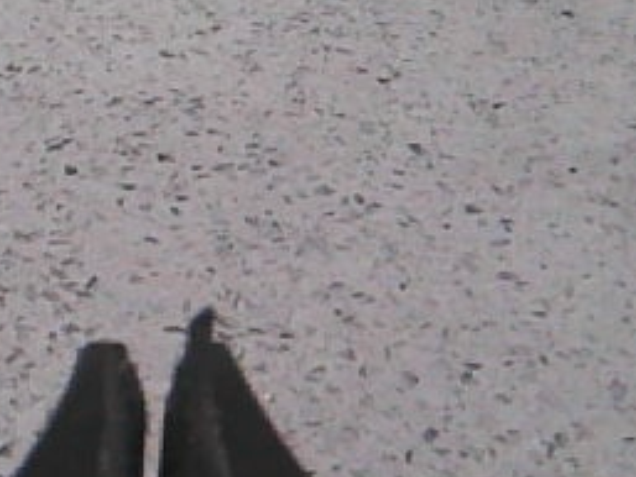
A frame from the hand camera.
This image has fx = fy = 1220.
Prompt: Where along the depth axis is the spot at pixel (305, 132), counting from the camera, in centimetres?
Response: Approximately 23.3 centimetres.

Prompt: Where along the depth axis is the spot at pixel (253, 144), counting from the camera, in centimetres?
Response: Approximately 22.7 centimetres.

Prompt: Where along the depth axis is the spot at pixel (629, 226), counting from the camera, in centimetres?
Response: Approximately 22.8 centimetres.

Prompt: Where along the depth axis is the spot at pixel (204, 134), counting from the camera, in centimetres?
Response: Approximately 22.6 centimetres.

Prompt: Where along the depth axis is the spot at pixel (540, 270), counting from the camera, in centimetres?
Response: Approximately 21.5 centimetres.

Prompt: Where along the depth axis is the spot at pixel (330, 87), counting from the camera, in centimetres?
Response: Approximately 24.5 centimetres.

